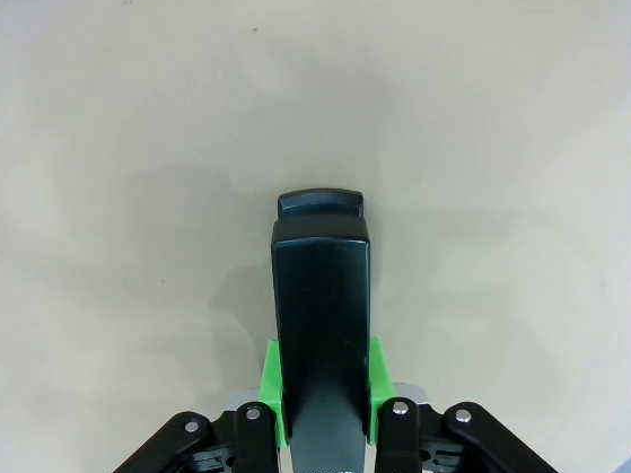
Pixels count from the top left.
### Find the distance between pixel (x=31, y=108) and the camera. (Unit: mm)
It's 150mm away.

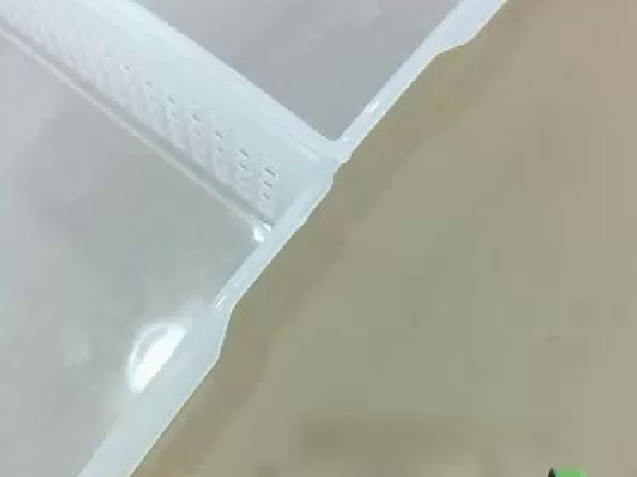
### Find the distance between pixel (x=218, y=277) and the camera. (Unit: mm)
It's 263mm away.

